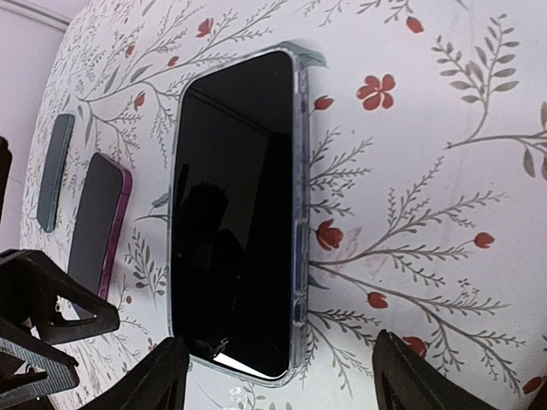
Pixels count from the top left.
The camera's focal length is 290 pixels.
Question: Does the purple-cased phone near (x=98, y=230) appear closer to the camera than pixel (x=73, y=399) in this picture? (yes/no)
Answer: yes

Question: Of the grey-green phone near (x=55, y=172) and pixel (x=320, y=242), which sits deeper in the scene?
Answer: the grey-green phone near (x=55, y=172)

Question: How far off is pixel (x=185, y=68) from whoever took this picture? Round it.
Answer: 17 cm

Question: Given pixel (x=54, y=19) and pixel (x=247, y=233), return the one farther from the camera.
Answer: pixel (x=54, y=19)

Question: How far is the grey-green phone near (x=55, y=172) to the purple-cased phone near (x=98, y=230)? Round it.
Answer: 16 cm

